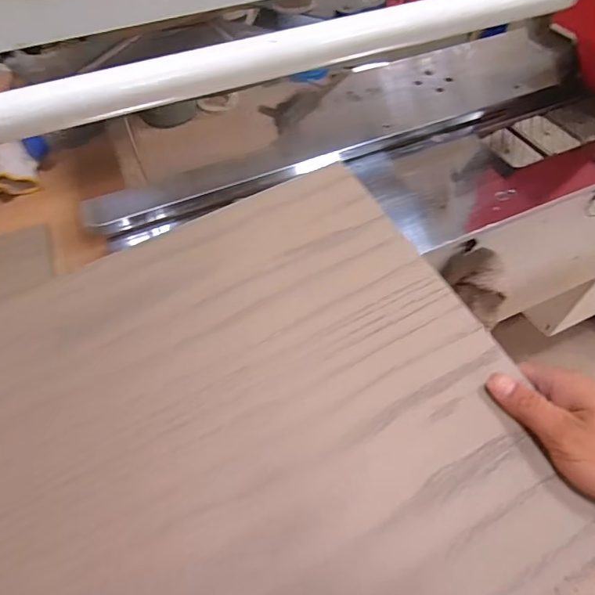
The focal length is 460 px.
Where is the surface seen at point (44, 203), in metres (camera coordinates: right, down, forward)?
(-0.383, -0.143, 0.671)

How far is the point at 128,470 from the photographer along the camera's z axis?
32.8 cm

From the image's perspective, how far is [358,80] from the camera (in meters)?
0.658

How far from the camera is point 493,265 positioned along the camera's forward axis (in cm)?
62.4

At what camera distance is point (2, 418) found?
349mm

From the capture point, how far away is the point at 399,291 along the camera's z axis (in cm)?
38.9

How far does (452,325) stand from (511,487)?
0.375 feet

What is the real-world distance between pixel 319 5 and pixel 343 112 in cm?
36.5

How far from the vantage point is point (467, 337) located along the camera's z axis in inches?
14.27

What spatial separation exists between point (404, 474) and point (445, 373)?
0.078 m

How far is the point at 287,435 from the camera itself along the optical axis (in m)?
0.332

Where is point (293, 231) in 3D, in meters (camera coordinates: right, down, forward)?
(-0.004, -0.063, 0.431)

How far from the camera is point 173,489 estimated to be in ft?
1.051

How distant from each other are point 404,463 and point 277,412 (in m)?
0.092

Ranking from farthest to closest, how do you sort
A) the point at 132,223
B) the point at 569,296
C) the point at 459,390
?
the point at 569,296 → the point at 132,223 → the point at 459,390

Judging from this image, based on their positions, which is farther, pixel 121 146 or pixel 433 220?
pixel 433 220

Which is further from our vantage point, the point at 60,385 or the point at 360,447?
the point at 60,385

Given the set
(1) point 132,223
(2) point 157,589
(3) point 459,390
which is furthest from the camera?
(1) point 132,223

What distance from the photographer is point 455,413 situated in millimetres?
338

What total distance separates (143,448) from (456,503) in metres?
0.213

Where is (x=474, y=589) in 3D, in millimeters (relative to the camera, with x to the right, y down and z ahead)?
(102, 168, 289)

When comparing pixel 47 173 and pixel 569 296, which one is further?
pixel 569 296

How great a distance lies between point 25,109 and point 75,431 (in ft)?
0.877
